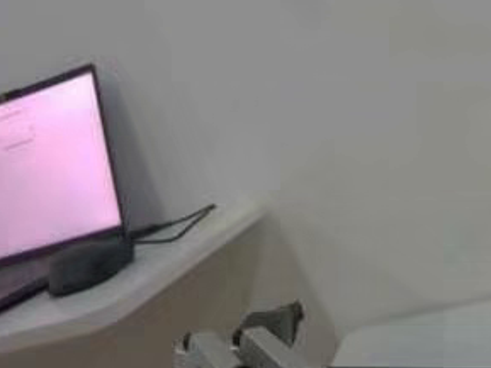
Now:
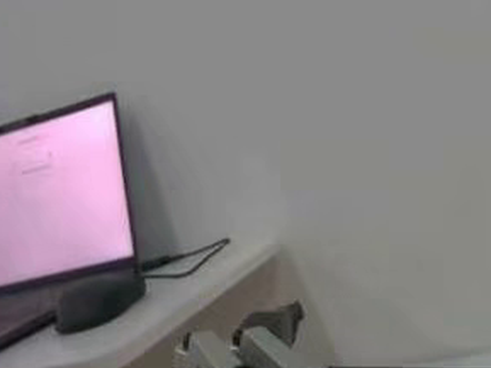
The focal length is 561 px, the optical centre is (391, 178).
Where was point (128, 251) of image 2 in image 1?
[116, 220]
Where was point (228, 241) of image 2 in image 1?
[214, 207]
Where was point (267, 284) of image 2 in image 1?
[253, 245]
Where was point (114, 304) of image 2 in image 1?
[105, 267]
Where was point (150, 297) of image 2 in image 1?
[139, 261]
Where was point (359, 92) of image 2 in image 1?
[337, 54]
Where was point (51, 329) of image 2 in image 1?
[45, 293]
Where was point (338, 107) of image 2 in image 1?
[317, 70]
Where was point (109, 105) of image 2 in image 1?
[88, 77]
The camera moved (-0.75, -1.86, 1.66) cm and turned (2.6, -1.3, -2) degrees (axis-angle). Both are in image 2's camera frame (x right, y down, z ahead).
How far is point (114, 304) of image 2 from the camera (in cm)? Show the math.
In image 1: (105, 267)
Lens distortion: small
With the camera's turn undone = (105, 267) rotated by (-2.6, 1.3, 2) degrees = (115, 282)
Parallax in y = 282 - 304 = -22 px
Pixels from centre = 282 - 178 = 104 px
Depth = (focal length * move down - pixels from centre * move ahead) / parallax = (561 * (-1.86) - 104 * 1.66) / (-22) = (-1043.46 - 172.64) / (-22) = -1216.1 / (-22) = 55.3 cm
